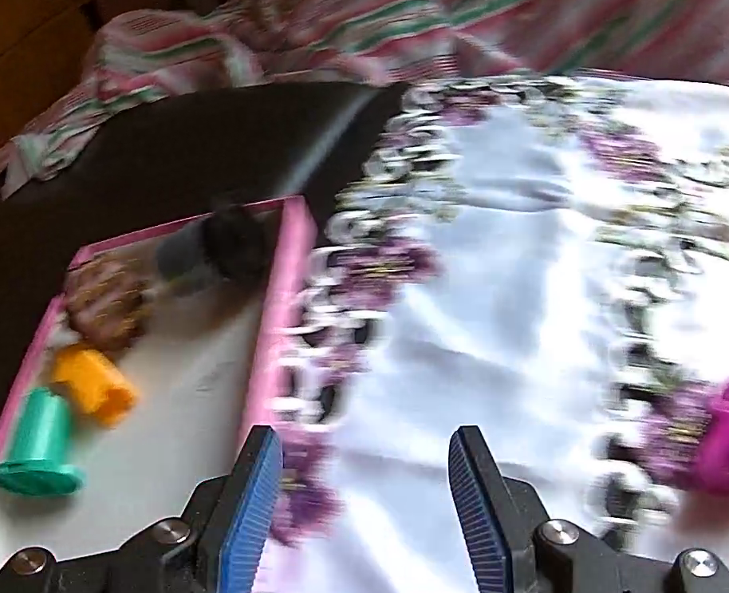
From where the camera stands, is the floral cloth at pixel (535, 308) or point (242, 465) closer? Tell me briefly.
Pretty sure it's point (242, 465).
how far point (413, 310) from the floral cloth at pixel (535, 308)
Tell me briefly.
Roughly 6.7 centimeters.
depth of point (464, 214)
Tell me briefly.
30.8 centimeters from the camera.
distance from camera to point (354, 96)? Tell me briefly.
Close to 46.5 centimeters.
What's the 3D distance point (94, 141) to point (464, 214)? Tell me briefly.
54.9 centimeters or so.
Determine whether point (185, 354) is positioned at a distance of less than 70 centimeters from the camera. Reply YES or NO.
YES
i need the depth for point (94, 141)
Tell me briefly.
Its depth is about 58.9 centimeters.
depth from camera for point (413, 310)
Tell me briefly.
That's 26.8 centimeters.
